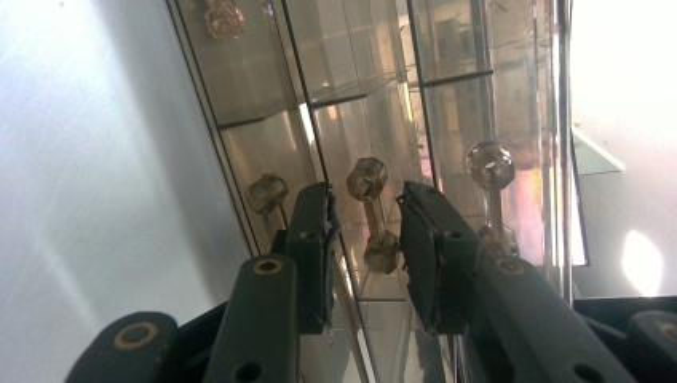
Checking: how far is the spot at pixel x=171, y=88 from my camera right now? 10.4 cm.
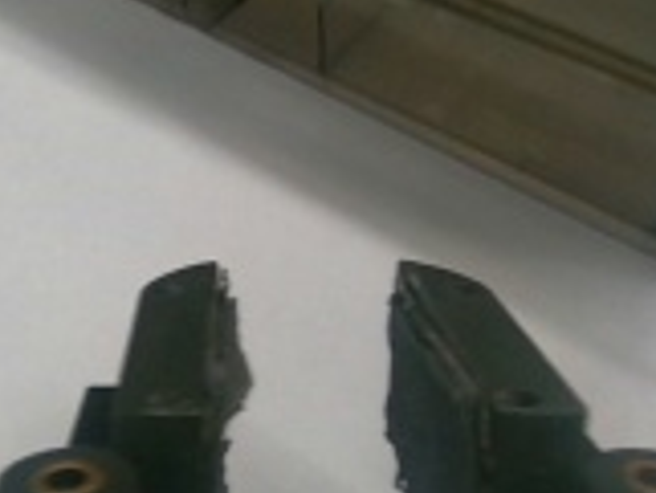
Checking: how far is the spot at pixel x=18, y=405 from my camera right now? 15.2 cm.
